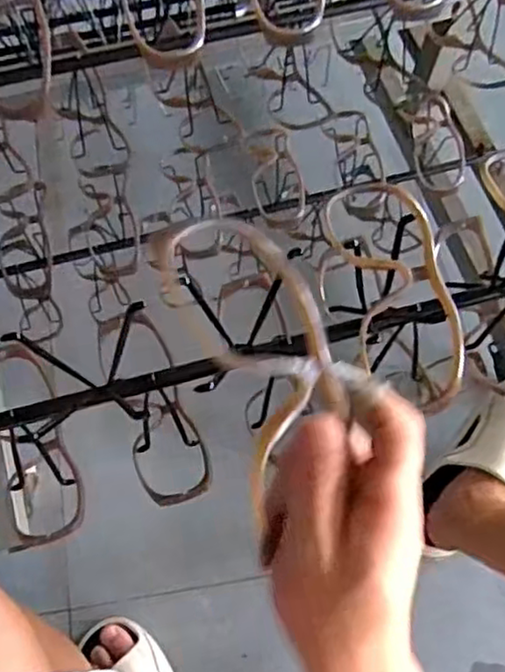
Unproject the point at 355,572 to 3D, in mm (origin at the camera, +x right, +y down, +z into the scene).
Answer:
(40, 92, 259)

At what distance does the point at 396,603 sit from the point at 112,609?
55.8 cm

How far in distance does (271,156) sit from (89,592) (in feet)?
1.719

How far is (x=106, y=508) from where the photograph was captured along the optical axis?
774mm

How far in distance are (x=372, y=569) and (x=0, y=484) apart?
0.545 meters

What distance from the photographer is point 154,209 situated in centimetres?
78.4

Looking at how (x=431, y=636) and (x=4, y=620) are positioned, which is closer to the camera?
(x=4, y=620)

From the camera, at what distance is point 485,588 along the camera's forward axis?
76.4 centimetres

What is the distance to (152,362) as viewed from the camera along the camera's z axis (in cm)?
77.0

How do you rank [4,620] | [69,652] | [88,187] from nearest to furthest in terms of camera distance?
1. [4,620]
2. [69,652]
3. [88,187]

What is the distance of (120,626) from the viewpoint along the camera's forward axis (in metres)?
0.704

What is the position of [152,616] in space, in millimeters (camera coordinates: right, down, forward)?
(-115, 322, 756)

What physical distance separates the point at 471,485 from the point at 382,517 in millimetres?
494

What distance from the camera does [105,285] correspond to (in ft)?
2.501

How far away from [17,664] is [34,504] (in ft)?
1.004

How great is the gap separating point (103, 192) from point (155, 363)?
0.208m

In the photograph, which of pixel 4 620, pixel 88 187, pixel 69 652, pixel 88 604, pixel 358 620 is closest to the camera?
pixel 358 620

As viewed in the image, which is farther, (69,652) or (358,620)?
(69,652)

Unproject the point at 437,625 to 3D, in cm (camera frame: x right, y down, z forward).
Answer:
(20.9, 32.8, 76.4)

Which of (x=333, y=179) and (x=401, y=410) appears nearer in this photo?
(x=401, y=410)

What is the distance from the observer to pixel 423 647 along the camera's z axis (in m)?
0.756

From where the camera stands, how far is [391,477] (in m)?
0.271

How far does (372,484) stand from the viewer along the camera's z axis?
273 mm
